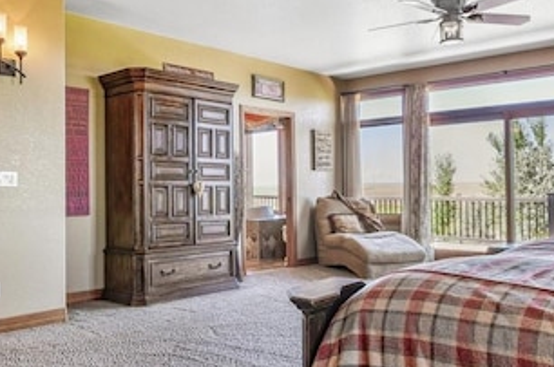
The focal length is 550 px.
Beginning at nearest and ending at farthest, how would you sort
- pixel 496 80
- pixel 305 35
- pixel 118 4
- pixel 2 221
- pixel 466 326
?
1. pixel 466 326
2. pixel 2 221
3. pixel 118 4
4. pixel 305 35
5. pixel 496 80

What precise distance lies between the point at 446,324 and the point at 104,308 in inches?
160

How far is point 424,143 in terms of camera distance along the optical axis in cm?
761

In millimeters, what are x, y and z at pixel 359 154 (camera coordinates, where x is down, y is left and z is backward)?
(-422, -1225, -8332)

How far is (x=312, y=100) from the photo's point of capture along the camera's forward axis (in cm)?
808

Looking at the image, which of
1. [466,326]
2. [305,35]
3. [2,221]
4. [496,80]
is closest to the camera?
[466,326]

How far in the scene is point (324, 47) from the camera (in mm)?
6731

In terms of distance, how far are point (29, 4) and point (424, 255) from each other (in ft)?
16.0

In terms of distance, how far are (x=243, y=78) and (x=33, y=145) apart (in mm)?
3330

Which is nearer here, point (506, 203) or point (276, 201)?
point (506, 203)

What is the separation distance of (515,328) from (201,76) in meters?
4.82

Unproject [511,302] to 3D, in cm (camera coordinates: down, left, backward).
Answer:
(31, -61, -145)

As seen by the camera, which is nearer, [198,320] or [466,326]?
[466,326]

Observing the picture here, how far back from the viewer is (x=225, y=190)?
19.5ft

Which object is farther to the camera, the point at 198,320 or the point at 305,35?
the point at 305,35

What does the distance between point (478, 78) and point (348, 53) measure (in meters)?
1.78

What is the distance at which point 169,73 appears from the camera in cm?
535

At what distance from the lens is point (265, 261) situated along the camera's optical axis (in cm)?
810

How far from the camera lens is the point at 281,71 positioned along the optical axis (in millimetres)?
7603

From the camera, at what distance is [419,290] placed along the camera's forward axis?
1.62 metres

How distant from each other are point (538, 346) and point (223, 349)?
2.58m

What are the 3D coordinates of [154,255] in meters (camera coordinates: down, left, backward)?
(0.69, 1.16, -5.16)

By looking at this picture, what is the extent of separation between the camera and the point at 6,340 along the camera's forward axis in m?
3.78
